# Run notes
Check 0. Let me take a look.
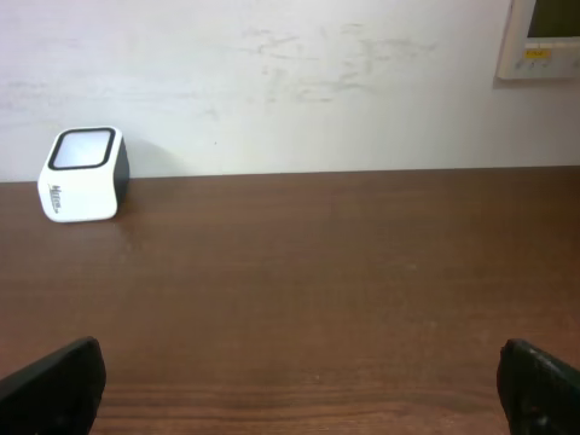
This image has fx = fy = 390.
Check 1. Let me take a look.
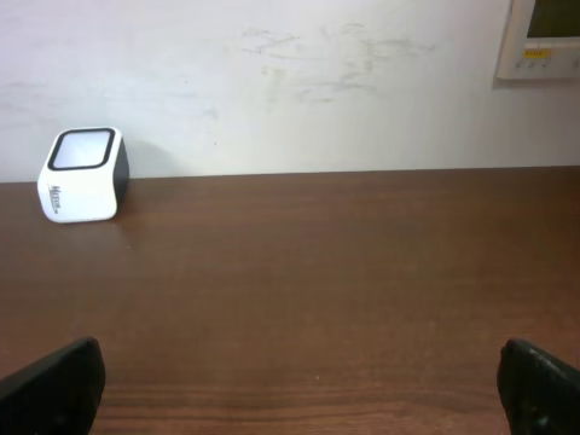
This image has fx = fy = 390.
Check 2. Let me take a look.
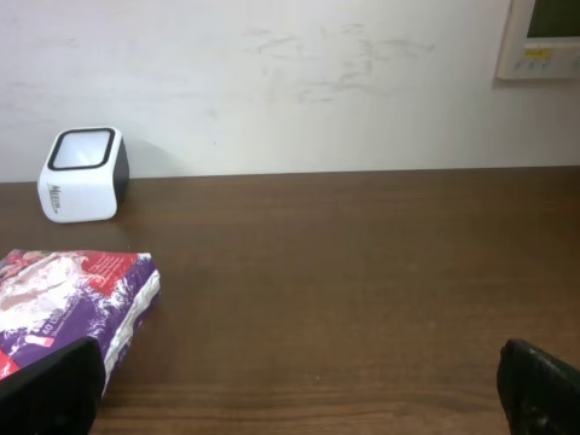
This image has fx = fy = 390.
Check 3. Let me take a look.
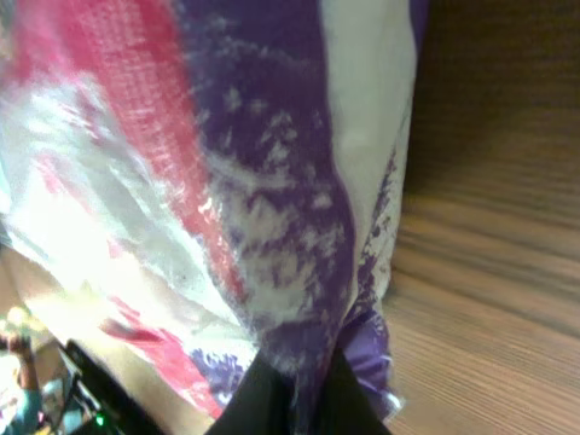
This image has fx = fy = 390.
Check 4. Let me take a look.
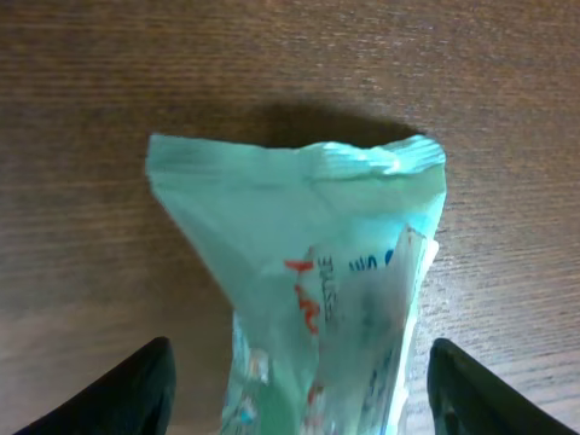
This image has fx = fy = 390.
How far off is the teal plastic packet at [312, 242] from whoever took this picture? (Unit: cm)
10.3 cm

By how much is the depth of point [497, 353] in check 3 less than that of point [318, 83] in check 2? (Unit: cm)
45.8 cm

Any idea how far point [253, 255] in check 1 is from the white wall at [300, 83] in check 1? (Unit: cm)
27.5 cm

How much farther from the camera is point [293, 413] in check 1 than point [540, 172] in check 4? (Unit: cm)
13.1 cm

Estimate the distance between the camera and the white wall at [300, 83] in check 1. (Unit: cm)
56.5 cm

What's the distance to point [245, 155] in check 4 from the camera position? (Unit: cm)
10.6 cm

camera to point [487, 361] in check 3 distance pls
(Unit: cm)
11.1 cm

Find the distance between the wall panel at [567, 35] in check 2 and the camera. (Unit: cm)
54.0 cm

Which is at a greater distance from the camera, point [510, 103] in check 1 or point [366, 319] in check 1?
point [510, 103] in check 1

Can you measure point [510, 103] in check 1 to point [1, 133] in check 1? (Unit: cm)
77.0 cm

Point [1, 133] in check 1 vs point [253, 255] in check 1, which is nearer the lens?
point [253, 255] in check 1

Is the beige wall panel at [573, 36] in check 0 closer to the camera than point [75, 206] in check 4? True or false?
false

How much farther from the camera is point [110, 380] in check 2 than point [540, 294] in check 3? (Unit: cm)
19.1 cm

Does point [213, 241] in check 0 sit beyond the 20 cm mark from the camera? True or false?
true

